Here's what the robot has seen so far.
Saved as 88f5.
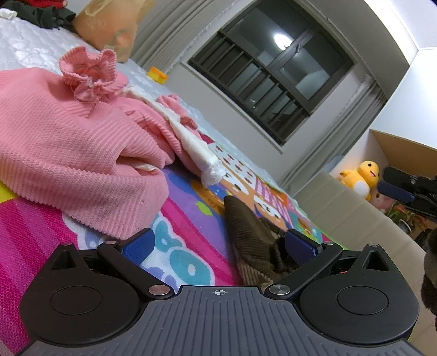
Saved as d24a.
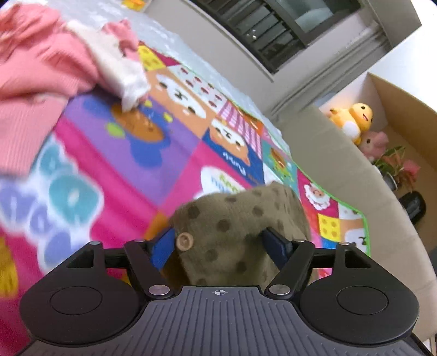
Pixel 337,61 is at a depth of 1601 millimeters.
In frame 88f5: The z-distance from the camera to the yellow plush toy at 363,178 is 1222 millimeters.
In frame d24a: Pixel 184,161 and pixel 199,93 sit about 334 millimeters from each other.
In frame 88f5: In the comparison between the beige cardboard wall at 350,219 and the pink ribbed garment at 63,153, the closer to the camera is the pink ribbed garment.
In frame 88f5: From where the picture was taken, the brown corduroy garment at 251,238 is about 214 millimeters away.
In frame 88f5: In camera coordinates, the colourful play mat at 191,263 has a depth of 158 millimeters.
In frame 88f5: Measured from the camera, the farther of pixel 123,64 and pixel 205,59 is pixel 205,59.
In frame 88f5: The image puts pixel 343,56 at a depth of 1800 millimeters.
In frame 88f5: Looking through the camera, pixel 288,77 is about 1985 millimeters away.
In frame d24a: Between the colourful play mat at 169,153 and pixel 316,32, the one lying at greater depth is pixel 316,32.
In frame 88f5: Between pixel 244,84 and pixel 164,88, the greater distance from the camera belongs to pixel 244,84.
